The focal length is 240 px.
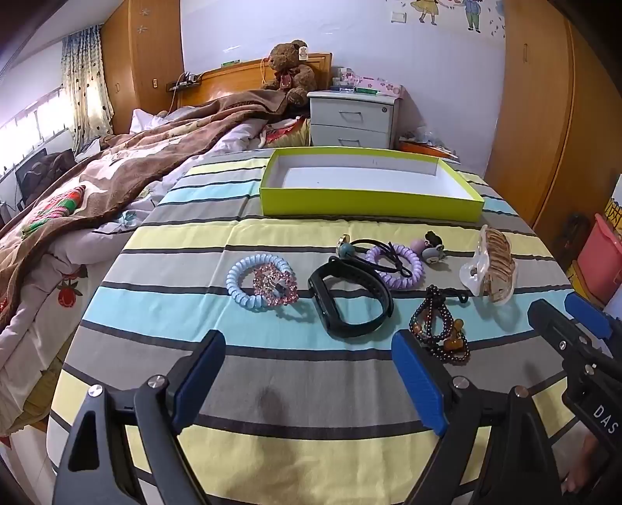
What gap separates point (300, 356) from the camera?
14.5 centimetres

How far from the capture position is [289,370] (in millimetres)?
139

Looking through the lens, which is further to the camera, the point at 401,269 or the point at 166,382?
the point at 401,269

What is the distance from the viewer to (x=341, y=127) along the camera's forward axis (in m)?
0.96

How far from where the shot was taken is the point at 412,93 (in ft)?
3.35

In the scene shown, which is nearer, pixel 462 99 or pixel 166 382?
pixel 166 382

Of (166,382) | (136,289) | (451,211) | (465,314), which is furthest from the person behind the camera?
(451,211)

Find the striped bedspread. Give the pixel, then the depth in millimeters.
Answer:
(272, 218), 254 millimeters

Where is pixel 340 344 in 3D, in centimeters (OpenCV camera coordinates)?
(2.2, 5.1, 15.1)

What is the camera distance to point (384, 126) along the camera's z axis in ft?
2.89

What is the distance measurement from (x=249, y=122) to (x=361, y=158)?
70.1 centimetres

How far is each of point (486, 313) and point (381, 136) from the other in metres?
1.00

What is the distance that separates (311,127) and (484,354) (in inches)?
45.32

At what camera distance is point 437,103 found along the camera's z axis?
1.00m

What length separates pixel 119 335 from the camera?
0.490ft

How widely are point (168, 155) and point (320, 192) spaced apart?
0.73 m

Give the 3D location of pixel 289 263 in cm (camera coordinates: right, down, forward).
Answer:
(-1.6, -0.3, 20.7)

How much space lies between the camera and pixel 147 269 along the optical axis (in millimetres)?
204
